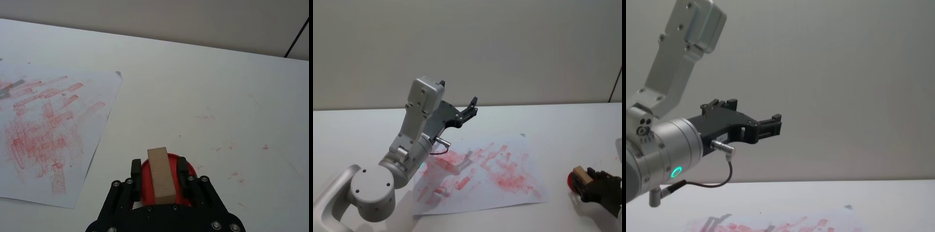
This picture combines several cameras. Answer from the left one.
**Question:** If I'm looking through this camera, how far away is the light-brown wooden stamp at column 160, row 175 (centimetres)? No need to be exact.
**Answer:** 16

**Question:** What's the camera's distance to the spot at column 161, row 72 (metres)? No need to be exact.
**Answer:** 0.33

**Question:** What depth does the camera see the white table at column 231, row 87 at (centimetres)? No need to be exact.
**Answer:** 31

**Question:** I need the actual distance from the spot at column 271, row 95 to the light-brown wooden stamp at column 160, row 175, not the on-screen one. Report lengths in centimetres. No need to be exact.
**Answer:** 24

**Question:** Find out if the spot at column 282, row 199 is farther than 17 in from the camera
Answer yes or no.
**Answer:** No

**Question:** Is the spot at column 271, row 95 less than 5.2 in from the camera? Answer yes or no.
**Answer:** No

